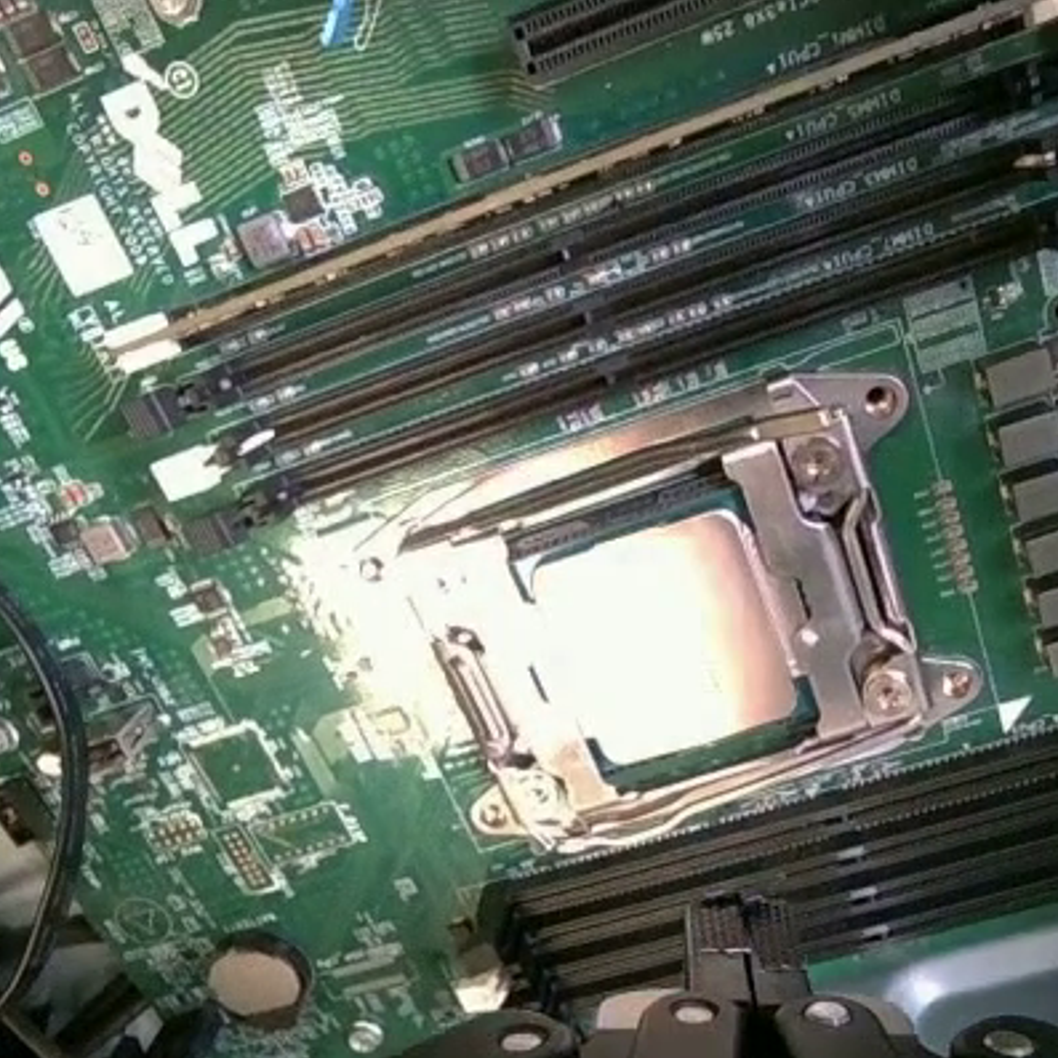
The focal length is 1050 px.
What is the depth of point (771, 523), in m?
0.178
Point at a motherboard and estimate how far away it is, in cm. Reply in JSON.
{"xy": [203, 369], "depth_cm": 17.7}
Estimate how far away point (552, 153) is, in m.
0.163
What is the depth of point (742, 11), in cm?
15.4
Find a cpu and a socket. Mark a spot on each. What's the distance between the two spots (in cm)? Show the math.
Cpu: pixel (659, 640), depth ~ 18.8 cm
Socket: pixel (859, 568), depth ~ 18.4 cm
Difference across the image ~ 3.7 cm
Depth difference = 18.8 - 18.4 = 0.4 cm
Straight-line distance = sqrt(difference across the image**2 + depth difference**2) = sqrt(3.7**2 + 0.4**2) = 3.7 cm
